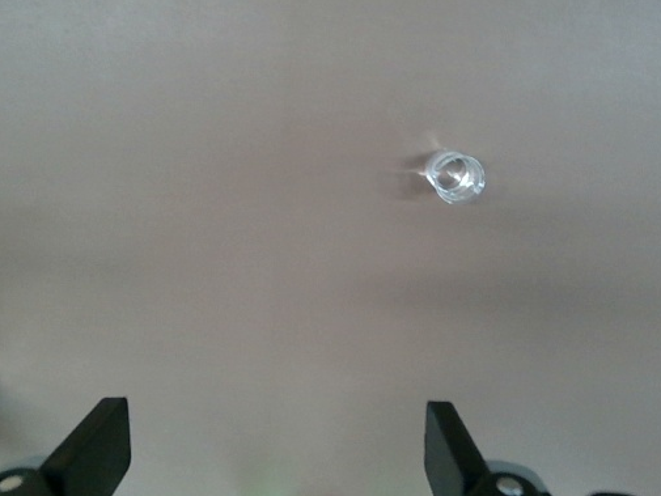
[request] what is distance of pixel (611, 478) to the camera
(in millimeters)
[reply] 687 mm
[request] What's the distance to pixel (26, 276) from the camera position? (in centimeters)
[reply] 58.2 cm
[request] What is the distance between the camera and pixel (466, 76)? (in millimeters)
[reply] 522 mm
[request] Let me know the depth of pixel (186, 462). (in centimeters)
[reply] 67.0 cm
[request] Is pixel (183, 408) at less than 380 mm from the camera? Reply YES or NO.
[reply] NO
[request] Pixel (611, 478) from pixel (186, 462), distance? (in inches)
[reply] 22.1 in
